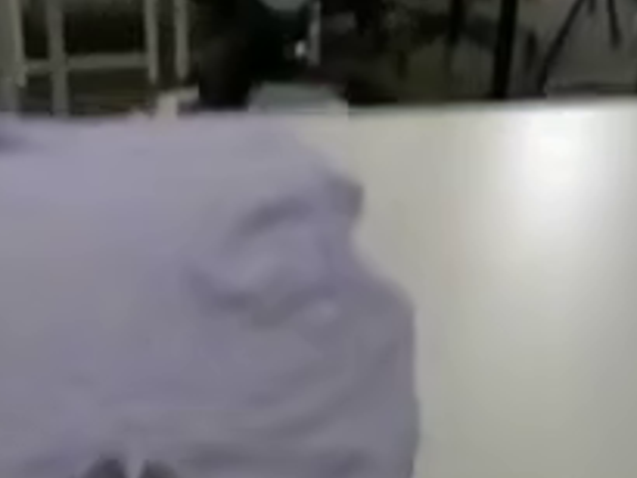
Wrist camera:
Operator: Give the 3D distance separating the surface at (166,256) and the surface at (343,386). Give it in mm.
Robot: ~144mm.
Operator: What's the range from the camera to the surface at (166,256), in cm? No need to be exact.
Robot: ~49cm.
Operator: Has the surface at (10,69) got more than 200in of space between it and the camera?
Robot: No.
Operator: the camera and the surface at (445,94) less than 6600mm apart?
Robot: Yes.
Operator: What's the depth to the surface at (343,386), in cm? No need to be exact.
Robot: ~38cm.
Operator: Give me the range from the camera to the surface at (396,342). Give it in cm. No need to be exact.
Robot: ~41cm.
